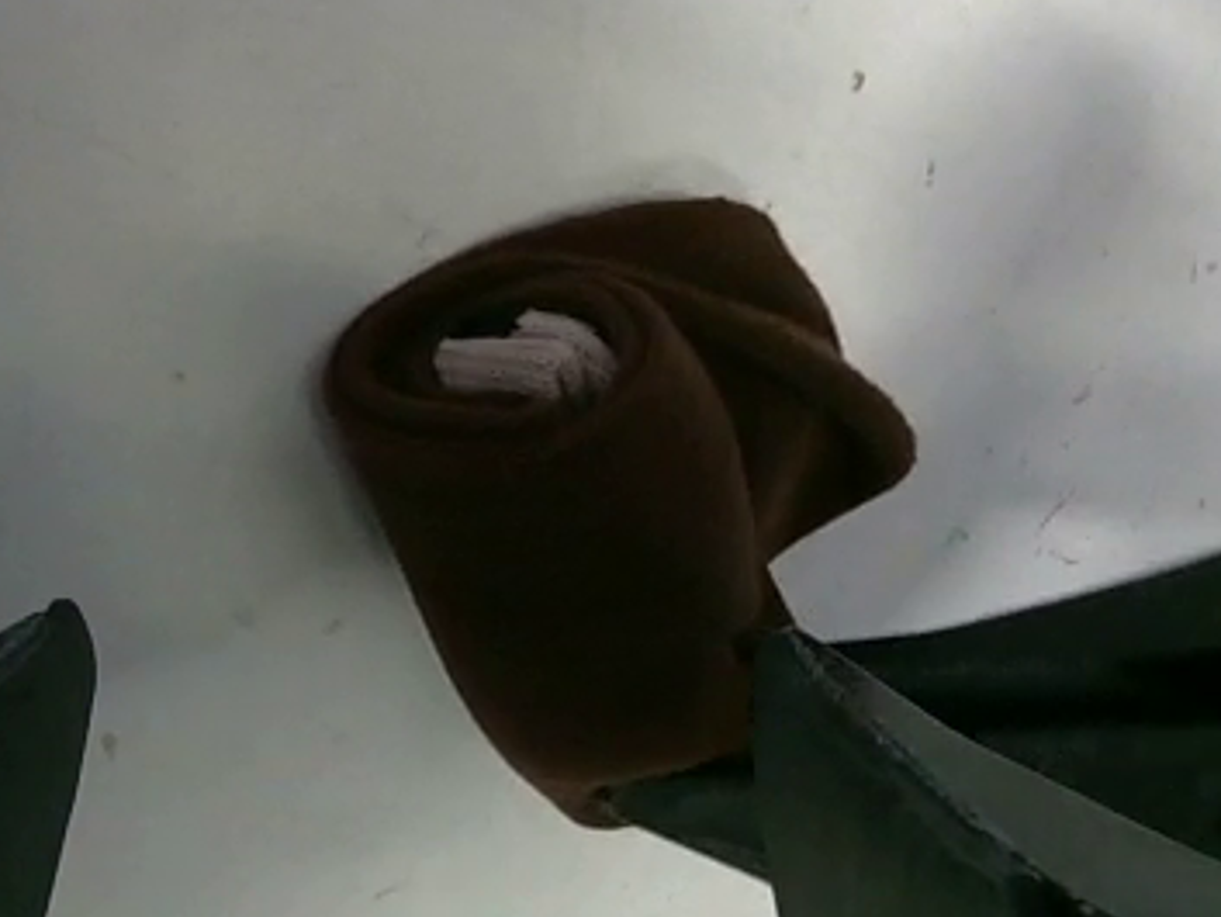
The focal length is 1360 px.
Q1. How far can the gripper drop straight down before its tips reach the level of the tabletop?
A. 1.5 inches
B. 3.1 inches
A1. A

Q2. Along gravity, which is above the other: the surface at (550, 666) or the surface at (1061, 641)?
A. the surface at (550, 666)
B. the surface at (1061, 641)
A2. B

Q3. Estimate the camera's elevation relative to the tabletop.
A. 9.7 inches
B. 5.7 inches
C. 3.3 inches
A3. B

